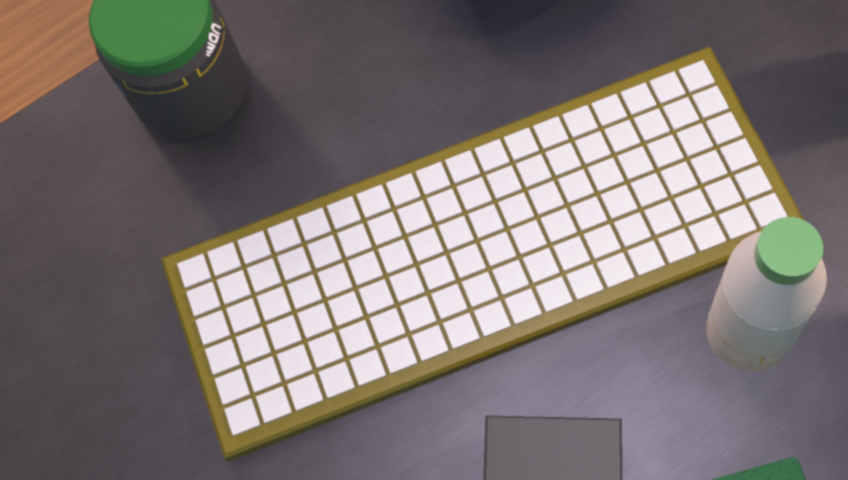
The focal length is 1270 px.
Query: Is the jar at [171, 62] set back farther from the camera than the bottle at [767, 295]?
Result: Yes.
Query: What distance separates the keyboard at [472, 251] from the camera, in cm? Round it. Say it as you would aloud.
Result: Seventy-four centimetres.
Query: Tell me how far into the scene point [363, 321] sits, measured from the camera. (Unit: cm) Round it. Say it as you would aloud.
Result: Seventy-three centimetres.
Query: Between the jar at [171, 62] and the keyboard at [472, 251], how far is it, in cm? Round it. Say it as you would aloud.
Result: Twenty centimetres.
Query: Tell me how far it is between point [375, 286] and the bottle at [767, 295]. (Unit: cm) Round it. Say it as you would aloud.
Result: Twenty-three centimetres.
